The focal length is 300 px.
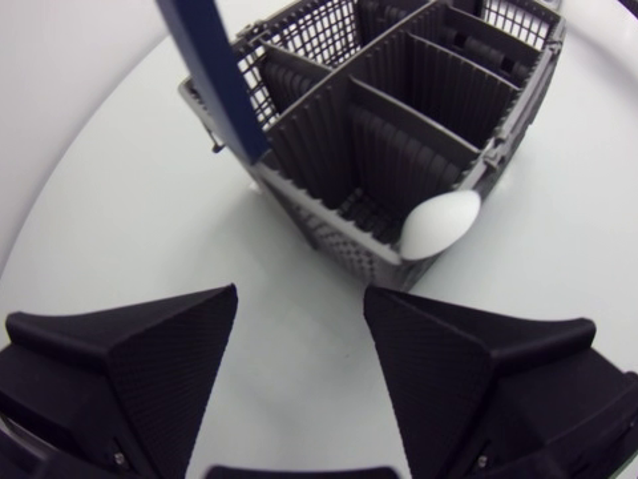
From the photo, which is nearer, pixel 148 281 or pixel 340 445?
pixel 340 445

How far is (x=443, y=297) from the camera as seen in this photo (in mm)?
190

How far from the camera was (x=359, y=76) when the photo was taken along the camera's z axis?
5.25 inches

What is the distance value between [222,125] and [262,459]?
214 mm

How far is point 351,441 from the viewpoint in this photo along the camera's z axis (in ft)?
0.56

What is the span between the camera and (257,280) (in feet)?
0.72

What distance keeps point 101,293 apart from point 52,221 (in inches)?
7.14

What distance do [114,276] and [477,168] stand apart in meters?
0.30

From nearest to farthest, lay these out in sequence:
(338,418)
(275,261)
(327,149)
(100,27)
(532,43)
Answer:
(327,149) < (338,418) < (275,261) < (532,43) < (100,27)

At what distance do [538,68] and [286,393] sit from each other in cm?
24.3

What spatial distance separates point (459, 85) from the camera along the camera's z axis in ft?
0.45

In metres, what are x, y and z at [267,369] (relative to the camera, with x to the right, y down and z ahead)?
(-0.035, 0.092, 0.196)

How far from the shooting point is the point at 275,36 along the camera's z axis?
0.16 meters

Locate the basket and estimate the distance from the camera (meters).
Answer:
[327,147], 0.154 meters

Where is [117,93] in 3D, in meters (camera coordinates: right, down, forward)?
(-0.321, -0.229, 0.361)

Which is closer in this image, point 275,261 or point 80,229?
point 275,261

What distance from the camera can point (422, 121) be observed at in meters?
0.12

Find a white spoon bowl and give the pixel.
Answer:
[440,222]

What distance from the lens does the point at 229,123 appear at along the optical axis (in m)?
0.09
